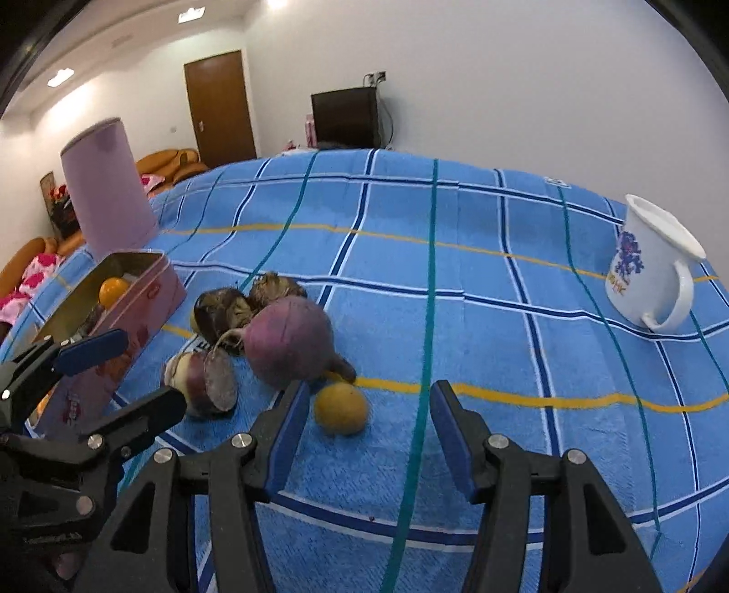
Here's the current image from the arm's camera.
**Question:** What's the camera's distance to the pink tin box at (137, 310), in inches? Number only.
**Answer:** 6.7

**Question:** What's the camera's distance to pixel (479, 496), in inches? Number only.
**Answer:** 2.3

**Question:** What's the camera's distance to the small yellow fruit at (342, 407), in inches? Number only.
**Answer:** 5.0

